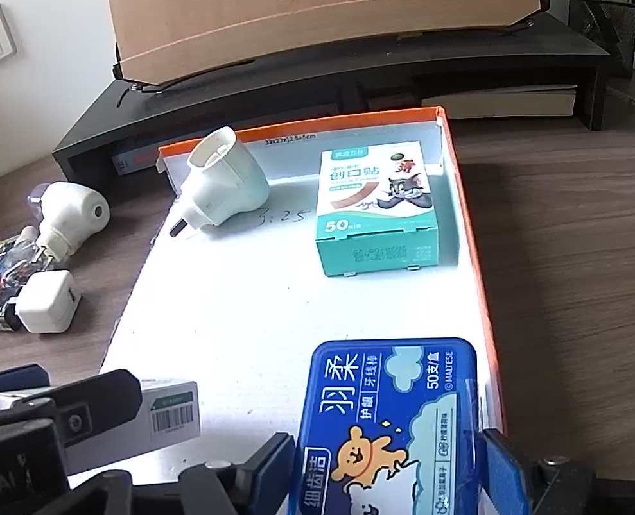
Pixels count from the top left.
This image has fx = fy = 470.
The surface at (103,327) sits 30.5 centimetres from the camera.
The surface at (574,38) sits 35.1 centimetres from the camera.
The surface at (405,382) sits 13.3 centimetres from the camera.
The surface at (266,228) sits 33.5 centimetres from the camera.
